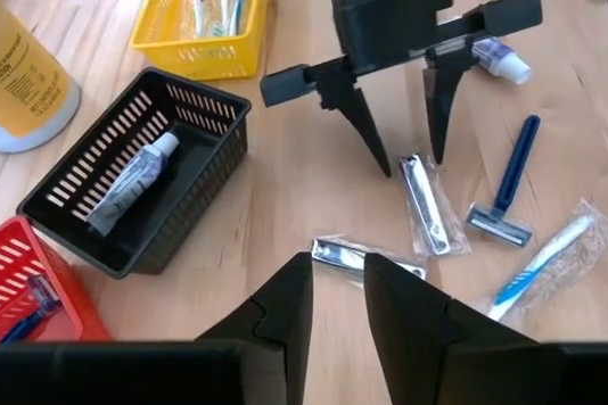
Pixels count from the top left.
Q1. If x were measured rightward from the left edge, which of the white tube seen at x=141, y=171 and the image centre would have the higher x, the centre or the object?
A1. the centre

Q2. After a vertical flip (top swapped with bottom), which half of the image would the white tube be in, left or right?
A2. left

